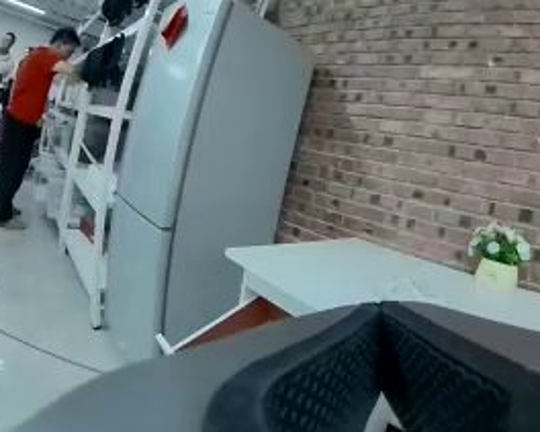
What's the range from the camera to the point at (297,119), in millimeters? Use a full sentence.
The point at (297,119) appears at a camera distance of 1311 millimeters.
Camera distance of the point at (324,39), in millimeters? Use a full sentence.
The point at (324,39) is at a depth of 1321 millimeters.
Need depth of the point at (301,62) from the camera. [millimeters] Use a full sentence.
The distance between the lens and the point at (301,62) is 1220 millimeters.
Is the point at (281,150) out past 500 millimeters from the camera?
yes
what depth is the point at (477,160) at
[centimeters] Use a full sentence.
Along the camera's viewing axis, the point at (477,160) is 83.9 centimeters out.
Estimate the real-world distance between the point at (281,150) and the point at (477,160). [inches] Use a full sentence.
The estimated distance from the point at (477,160) to the point at (281,150) is 31.0 inches.
